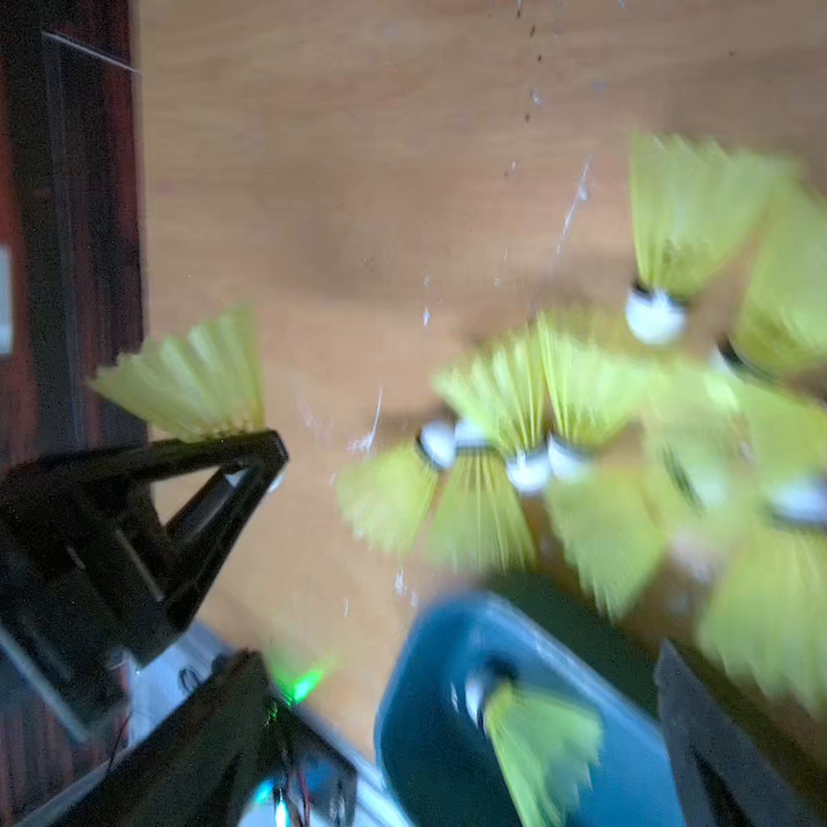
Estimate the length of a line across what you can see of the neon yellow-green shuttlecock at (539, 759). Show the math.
True size ≈ 6.4 cm
Edge pixels: (489, 738), (589, 781)
Apparent size = √((589 − 489)² + (781 − 738)²) = 109 px
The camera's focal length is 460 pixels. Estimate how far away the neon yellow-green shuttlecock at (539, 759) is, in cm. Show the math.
Distance from the camera = focal length × true size / apparent size = 460 × 6.4 / 109 = 27.0 cm
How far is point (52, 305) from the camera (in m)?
0.49
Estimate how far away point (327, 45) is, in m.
0.32
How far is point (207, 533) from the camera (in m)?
0.17
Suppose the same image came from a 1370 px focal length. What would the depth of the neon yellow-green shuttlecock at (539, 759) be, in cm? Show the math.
Distance from the camera = focal length × true size / apparent size = 1370 × 6.4 / 109 = 80.4 cm
